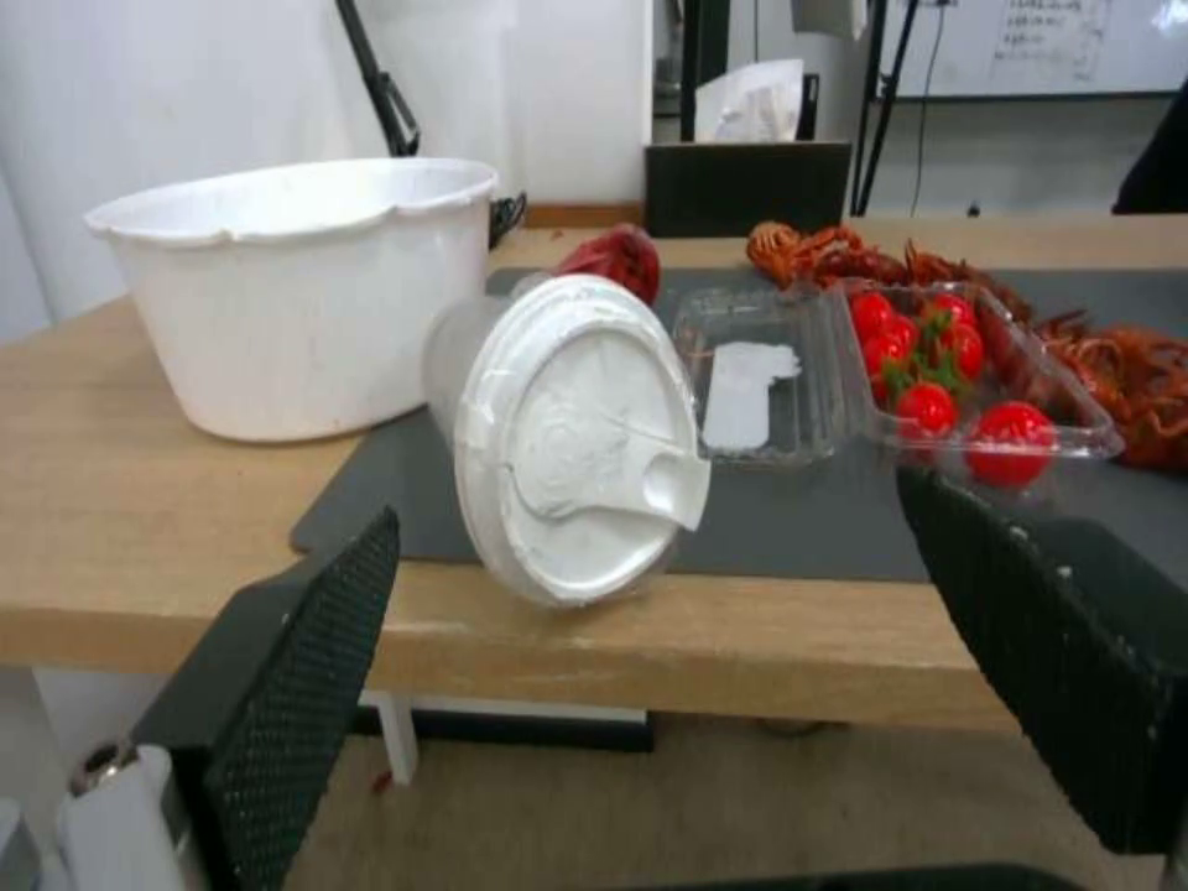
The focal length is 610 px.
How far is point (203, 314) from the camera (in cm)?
29.6
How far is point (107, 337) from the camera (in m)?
0.49
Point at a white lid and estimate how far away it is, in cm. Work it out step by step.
Position in the image: (579, 472)
Opposite edges: (456, 470), (692, 408)
Apparent size = √((692 - 456)² + (470 - 408)²) = 244 px
Physical size ≈ 8.2 cm
Depth = focal length × physical size / apparent size = 610 × 8.2 / 244 = 20.5 cm
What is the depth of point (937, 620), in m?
0.21
